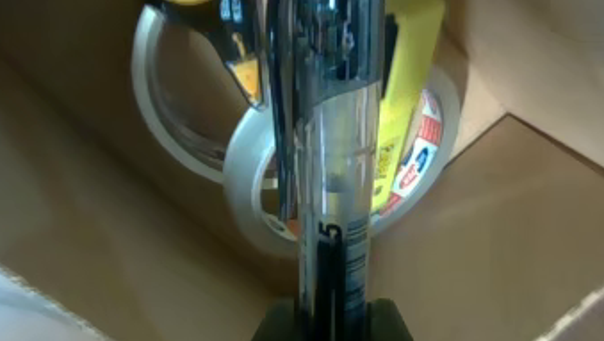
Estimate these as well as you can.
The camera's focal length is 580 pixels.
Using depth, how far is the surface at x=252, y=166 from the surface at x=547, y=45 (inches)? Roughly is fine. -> approx 4in
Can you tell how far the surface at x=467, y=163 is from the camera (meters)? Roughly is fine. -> 0.25m.
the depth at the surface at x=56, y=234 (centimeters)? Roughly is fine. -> 16cm from the camera.
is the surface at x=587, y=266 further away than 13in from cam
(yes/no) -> no
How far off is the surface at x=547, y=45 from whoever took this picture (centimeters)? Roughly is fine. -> 16cm from the camera.
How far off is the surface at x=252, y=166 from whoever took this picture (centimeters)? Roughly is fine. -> It's roughly 19cm from the lens.
